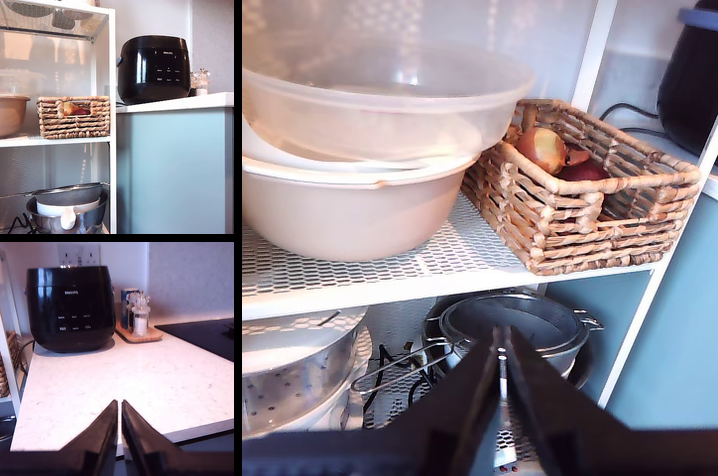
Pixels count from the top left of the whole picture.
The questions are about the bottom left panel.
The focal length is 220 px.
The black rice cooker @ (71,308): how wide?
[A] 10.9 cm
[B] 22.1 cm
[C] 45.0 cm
B
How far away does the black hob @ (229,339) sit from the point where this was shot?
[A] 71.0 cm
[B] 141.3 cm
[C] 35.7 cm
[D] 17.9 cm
A
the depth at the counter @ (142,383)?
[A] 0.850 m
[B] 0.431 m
B
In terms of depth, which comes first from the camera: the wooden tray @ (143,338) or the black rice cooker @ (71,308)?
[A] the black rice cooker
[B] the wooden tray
A
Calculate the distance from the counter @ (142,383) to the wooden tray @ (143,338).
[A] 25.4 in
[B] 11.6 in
B
